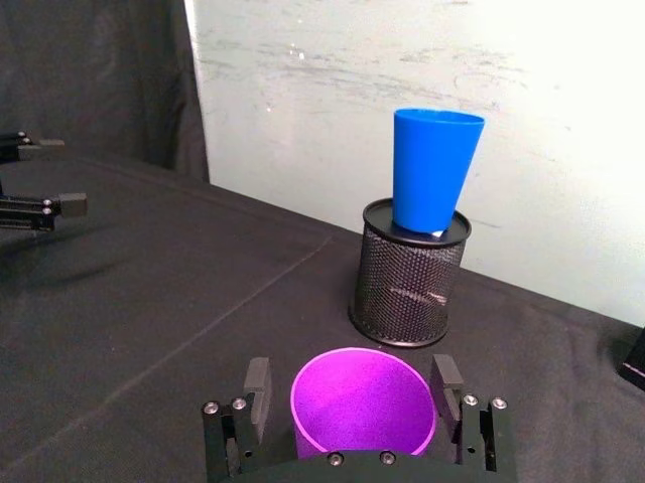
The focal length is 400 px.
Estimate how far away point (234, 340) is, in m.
0.313
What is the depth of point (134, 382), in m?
0.269
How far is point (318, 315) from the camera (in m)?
0.351
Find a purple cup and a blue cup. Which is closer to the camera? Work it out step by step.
Purple cup: at (364, 413), depth ≈ 21.3 cm
Blue cup: at (434, 166), depth ≈ 26.5 cm
Compare the depths: 21.3 < 26.5
Closer: purple cup
